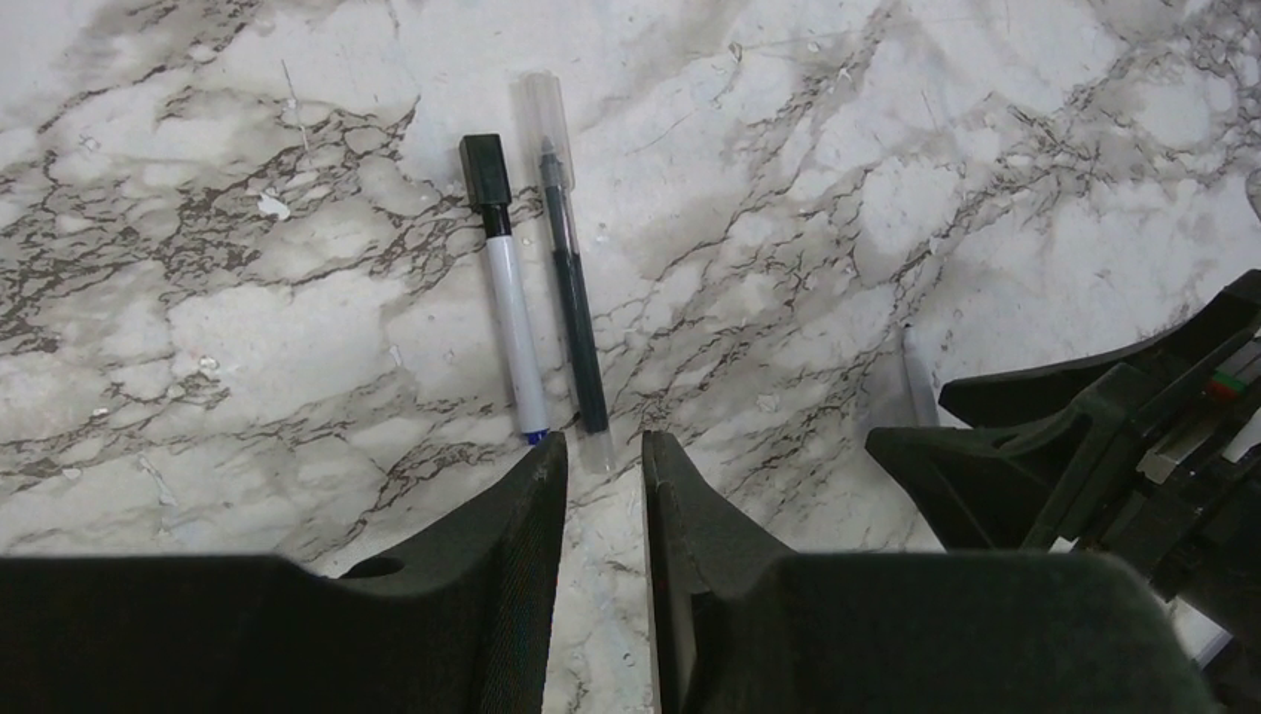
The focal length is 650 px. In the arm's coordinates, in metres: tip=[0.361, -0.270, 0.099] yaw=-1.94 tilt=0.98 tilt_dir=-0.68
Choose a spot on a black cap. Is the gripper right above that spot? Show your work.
Black cap: at (479, 148)
Going straight down, the gripper lands at: (511, 426)
Gap right in the picture ≈ -0.015 m
Gap up in the picture ≈ 0.092 m
Picture right, in the arm's axes = (cos(yaw), sin(yaw)) = (cos(-1.94), sin(-1.94)) = (-0.361, -0.933)
Picture up, in the arm's axes = (-sin(yaw), cos(yaw)) = (0.933, -0.361)
Move = gap right × picture right + gap up × picture up = -0.015 × (-0.361, -0.933) + 0.092 × (0.933, -0.361) = (0.091, -0.019) m
Target = tip + move = (0.361, -0.270) + (0.091, -0.019) = (0.452, -0.289) m
Length of the move = √(0.091² + (-0.019)²) = 0.093 m
Lined up (within 0.02 m)? 0.093 ≥ 0.02, so no
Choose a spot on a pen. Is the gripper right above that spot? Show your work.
Pen: at (549, 134)
Going straight down, the gripper lands at: (511, 426)
Gap right in the picture ≈ 0.009 m
Gap up in the picture ≈ 0.101 m
Picture right, in the arm's axes = (cos(yaw), sin(yaw)) = (cos(-1.94), sin(-1.94)) = (-0.361, -0.933)
Picture up, in the arm's axes = (-sin(yaw), cos(yaw)) = (0.933, -0.361)
Move = gap right × picture right + gap up × picture up = 0.009 × (-0.361, -0.933) + 0.101 × (0.933, -0.361) = (0.091, -0.045) m
Target = tip + move = (0.361, -0.270) + (0.091, -0.045) = (0.452, -0.315) m
Length of the move = √(0.091² + (-0.045)²) = 0.102 m
Lined up (within 0.02 m)? 0.102 ≥ 0.02, so no
